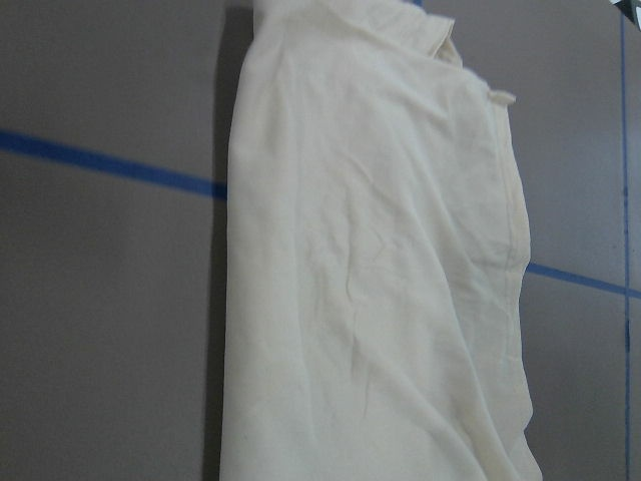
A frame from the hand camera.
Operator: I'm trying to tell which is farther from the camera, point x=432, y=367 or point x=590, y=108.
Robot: point x=590, y=108
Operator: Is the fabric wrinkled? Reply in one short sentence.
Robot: Yes, the fabric has visible wrinkles.
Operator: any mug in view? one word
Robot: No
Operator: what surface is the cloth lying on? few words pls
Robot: A gray surface with blue lines
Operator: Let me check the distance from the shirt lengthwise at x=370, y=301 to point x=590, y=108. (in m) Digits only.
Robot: 0.401
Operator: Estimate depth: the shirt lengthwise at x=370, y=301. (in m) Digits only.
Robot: 0.300
